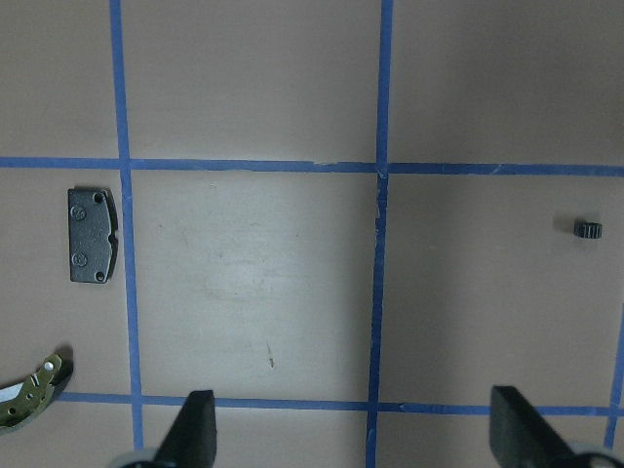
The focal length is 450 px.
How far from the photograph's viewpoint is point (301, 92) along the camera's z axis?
0.407m

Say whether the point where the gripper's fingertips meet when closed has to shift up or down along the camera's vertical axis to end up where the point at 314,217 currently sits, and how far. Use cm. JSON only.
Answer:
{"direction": "up", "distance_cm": 7.4}

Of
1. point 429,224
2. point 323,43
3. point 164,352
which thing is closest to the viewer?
point 323,43

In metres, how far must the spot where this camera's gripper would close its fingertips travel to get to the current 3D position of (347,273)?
0.276

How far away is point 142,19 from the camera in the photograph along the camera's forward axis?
40.0cm

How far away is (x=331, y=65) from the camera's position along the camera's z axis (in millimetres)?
402

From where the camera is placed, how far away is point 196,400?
0.447ft

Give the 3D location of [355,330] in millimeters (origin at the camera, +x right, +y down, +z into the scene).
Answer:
(40, 93, 445)

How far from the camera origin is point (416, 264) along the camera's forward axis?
0.432m

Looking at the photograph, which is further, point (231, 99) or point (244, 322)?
point (244, 322)

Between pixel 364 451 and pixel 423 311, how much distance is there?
0.162 m

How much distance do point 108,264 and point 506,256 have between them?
0.378 meters

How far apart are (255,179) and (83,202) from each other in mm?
162

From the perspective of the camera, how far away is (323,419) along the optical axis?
0.463 meters

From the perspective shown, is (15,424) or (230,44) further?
(15,424)

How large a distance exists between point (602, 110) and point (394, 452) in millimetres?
384

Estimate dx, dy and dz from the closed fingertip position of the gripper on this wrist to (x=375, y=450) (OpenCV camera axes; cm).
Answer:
(5.1, 16.5, 30.7)

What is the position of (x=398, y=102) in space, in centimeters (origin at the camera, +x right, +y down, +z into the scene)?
(7.5, -11.9, 40.6)

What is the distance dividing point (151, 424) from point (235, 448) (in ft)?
0.297

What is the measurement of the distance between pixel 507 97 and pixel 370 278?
20.5 centimetres

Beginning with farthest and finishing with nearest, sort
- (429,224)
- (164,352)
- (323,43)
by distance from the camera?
(164,352) > (429,224) > (323,43)

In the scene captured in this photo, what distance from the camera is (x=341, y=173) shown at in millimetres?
418

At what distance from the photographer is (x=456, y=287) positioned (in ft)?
1.426

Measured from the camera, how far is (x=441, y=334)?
44.4 centimetres

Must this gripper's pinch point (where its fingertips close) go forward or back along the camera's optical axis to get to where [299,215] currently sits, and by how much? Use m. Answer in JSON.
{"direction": "forward", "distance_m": 0.266}

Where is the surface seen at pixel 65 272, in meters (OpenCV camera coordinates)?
(-0.244, 0.036, 0.443)
